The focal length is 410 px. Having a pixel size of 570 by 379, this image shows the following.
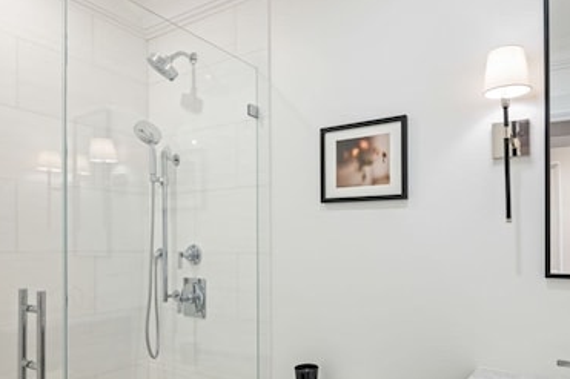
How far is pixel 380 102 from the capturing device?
65.9 inches

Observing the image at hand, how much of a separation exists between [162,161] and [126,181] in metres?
0.17

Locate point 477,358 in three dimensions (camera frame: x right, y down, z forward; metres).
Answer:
(0.68, 0.59, 1.30)

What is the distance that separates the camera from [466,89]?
4.77 feet

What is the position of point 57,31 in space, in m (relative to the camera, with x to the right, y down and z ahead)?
(-0.97, -0.68, 2.18)

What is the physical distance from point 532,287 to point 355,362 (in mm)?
767

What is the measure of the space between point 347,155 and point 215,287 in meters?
0.87

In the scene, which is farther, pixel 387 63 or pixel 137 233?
pixel 137 233

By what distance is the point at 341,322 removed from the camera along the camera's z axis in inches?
65.8

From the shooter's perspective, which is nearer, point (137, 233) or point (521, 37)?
point (521, 37)

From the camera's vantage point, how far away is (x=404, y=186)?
1.55m

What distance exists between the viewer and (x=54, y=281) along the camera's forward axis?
1.95 metres

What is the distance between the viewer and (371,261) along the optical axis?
1.62 metres

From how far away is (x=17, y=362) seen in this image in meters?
1.81

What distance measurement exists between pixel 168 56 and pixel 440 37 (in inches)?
47.5

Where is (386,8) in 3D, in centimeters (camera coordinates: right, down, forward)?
(42, -71, 170)

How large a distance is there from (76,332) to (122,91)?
1029 mm

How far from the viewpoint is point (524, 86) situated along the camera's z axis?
1262 mm

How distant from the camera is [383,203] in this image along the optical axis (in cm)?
161

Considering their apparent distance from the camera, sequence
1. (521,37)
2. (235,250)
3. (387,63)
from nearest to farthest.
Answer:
(521,37)
(387,63)
(235,250)

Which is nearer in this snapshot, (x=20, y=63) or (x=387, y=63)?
(x=387, y=63)

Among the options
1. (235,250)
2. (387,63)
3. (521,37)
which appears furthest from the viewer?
(235,250)

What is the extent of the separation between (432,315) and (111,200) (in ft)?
4.64
